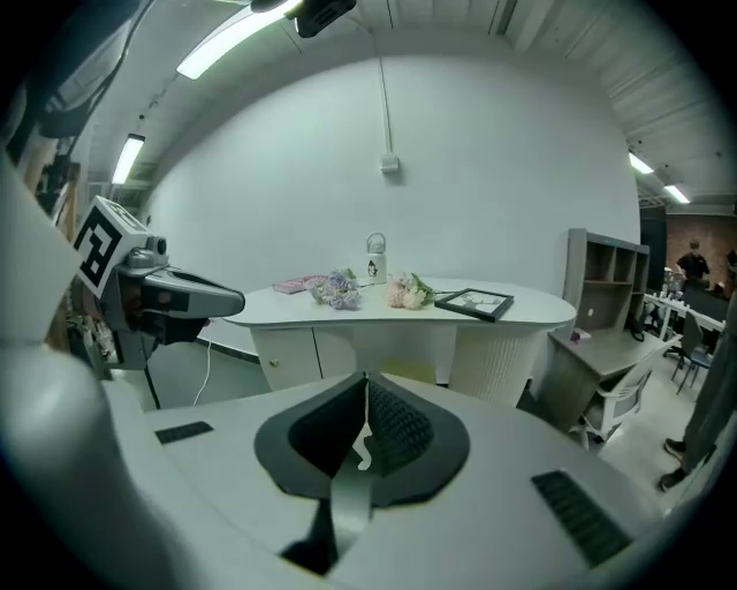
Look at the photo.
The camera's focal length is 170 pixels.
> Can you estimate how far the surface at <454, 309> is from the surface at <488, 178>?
Roughly 75.8 cm in a straight line.
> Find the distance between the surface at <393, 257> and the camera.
85.5 cm, roughly.
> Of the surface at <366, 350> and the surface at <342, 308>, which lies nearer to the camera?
The surface at <342, 308> is in front.
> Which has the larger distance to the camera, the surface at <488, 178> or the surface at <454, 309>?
The surface at <488, 178> is further.
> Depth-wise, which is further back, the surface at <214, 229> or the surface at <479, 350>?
The surface at <214, 229> is farther.
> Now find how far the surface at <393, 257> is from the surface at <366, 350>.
Close to 59.5 cm.
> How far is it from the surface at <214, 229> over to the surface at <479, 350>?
Looks like 185.0 cm.
